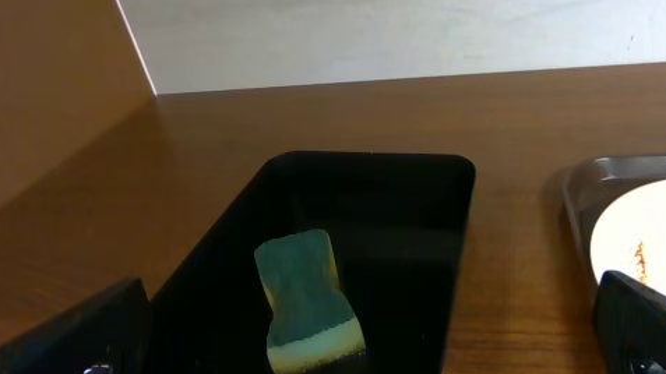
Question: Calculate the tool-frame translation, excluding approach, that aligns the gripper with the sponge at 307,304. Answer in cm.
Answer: 4.1 cm to the left, 14.1 cm down.

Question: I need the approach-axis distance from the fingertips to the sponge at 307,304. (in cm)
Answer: 13.3 cm.

